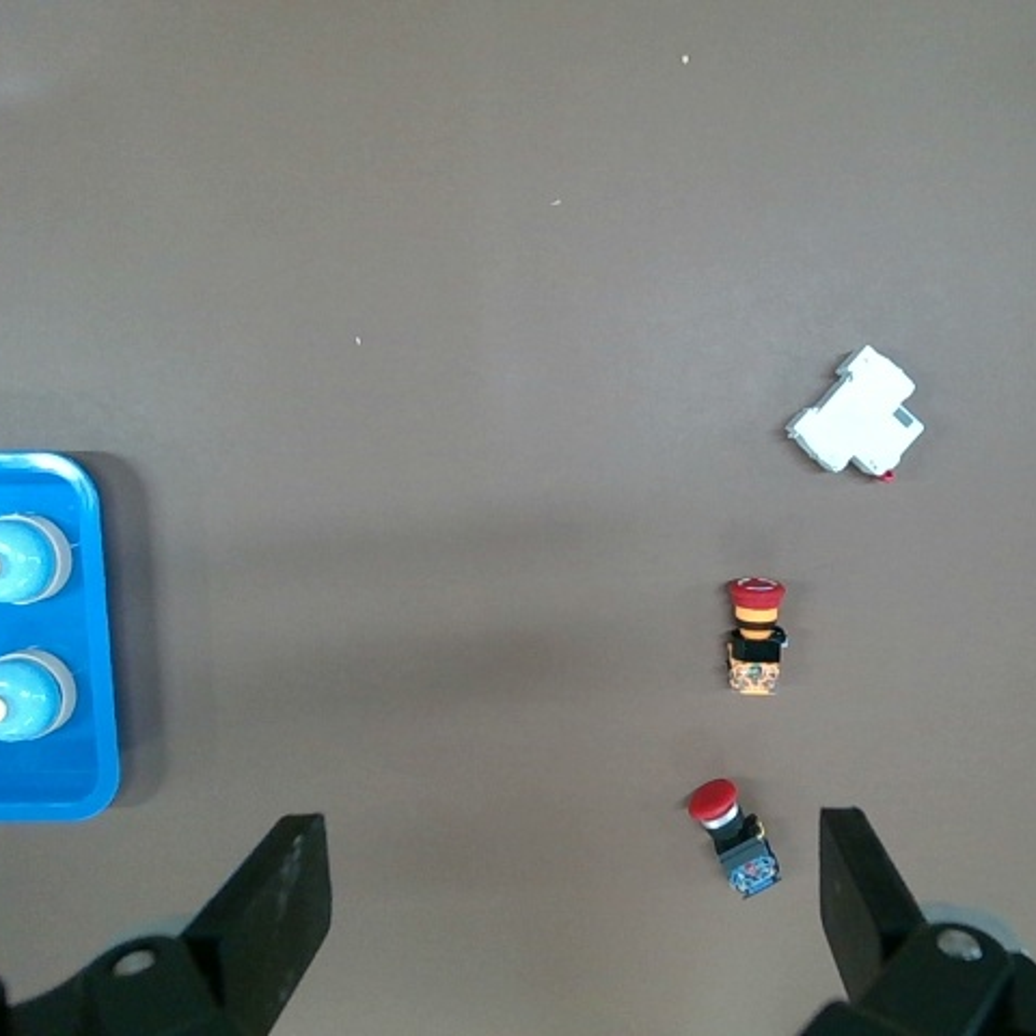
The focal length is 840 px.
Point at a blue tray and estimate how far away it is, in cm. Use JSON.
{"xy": [59, 775], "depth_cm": 61.2}
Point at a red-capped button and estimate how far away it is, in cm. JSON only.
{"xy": [713, 799], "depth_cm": 59.3}
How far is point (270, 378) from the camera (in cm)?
58.6
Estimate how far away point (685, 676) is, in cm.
60.6
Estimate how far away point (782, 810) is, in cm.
61.7
